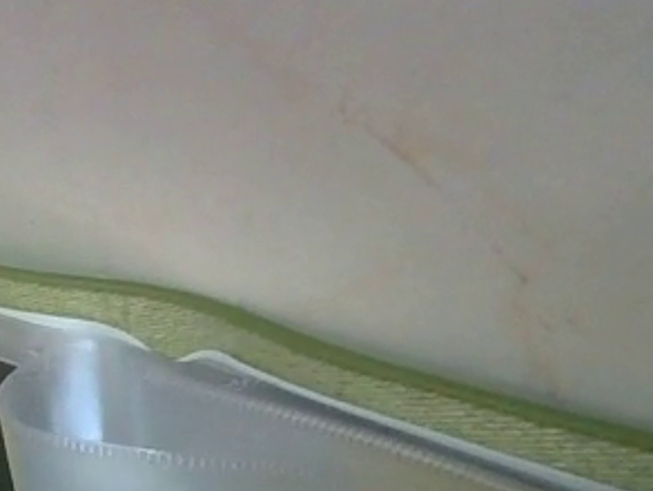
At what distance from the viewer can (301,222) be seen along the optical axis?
0.100 m

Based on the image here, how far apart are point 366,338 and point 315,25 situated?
0.034 m

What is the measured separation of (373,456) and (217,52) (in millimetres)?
49

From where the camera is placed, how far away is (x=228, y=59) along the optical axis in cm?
10.1

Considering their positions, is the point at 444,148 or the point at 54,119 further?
the point at 54,119

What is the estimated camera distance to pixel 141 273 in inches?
4.65

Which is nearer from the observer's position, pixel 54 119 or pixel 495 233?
pixel 495 233

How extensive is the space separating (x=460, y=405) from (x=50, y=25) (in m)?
0.074

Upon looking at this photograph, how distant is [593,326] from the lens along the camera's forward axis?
0.084m

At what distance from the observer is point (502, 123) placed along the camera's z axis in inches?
3.32

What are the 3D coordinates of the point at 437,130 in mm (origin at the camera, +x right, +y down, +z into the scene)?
(11, -11, 88)

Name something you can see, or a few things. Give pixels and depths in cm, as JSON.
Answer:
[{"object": "holder", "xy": [507, 422], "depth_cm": 8.8}]

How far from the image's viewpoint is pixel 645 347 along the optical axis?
0.081 m

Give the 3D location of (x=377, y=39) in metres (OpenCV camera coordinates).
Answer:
(0.005, -0.020, 0.090)

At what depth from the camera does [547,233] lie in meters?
0.084

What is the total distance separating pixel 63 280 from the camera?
12.4cm
